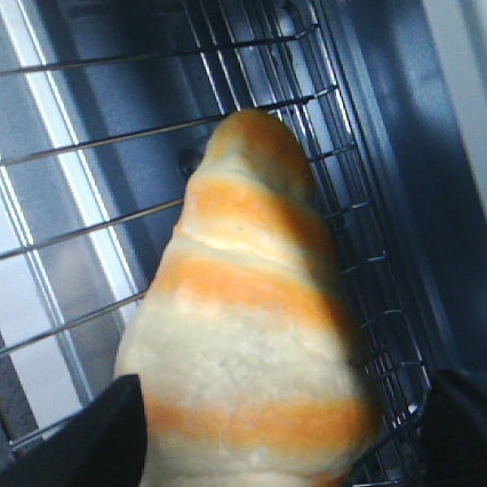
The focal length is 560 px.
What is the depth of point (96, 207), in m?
0.202
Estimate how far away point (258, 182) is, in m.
0.162
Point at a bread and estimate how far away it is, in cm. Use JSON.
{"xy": [242, 345], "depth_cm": 14.4}
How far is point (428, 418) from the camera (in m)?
0.101
